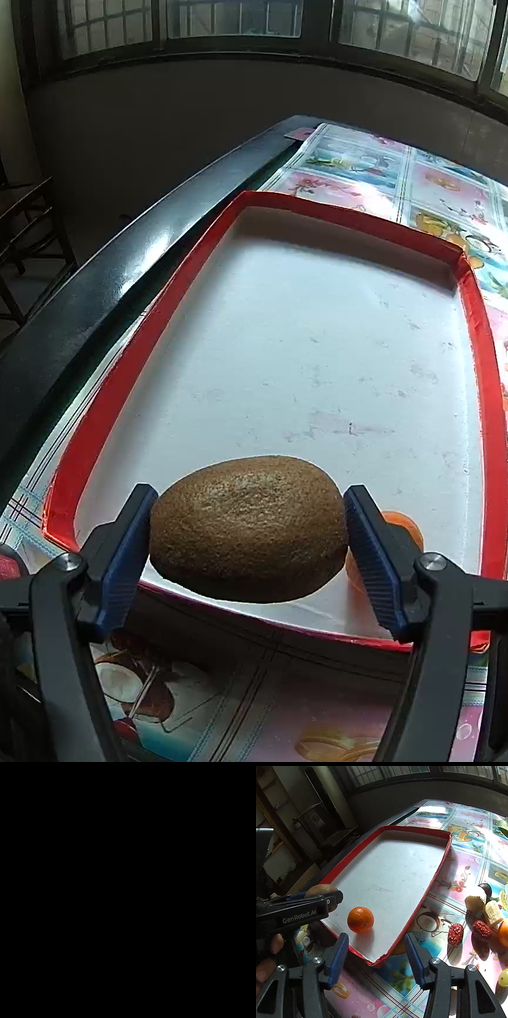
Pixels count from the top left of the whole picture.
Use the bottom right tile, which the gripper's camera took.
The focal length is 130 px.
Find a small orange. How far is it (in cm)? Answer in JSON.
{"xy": [360, 920], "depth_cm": 15.7}
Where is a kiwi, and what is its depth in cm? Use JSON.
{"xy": [320, 889], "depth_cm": 16.4}
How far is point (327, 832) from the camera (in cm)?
138.8
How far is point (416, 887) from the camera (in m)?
0.20
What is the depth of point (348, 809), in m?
1.47
